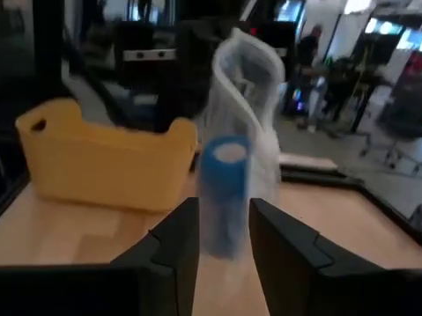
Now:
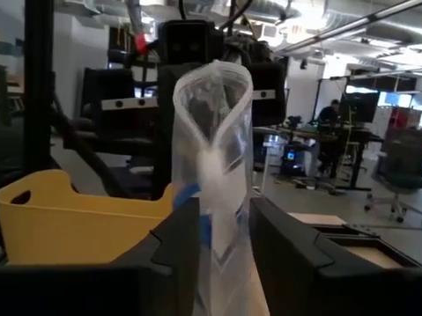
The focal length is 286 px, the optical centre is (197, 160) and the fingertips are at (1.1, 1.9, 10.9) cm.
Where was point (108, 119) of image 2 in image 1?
[129, 68]
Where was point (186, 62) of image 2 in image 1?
[204, 15]
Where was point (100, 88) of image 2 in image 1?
[117, 34]
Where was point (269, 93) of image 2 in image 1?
[281, 51]
